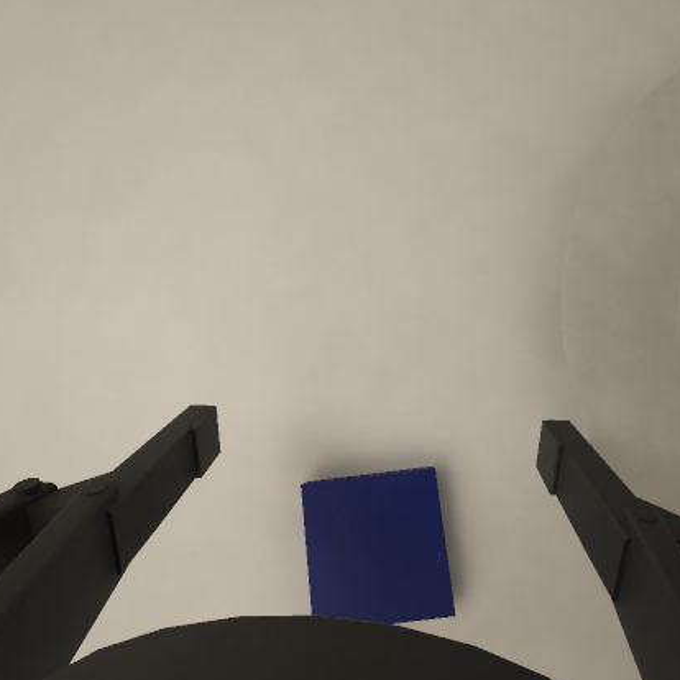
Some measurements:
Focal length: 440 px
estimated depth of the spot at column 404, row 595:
0.159 m
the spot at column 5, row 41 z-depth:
0.235 m
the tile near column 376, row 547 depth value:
0.163 m
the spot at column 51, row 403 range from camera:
0.198 m
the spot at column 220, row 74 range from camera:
0.217 m
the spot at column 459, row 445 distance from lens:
0.173 m
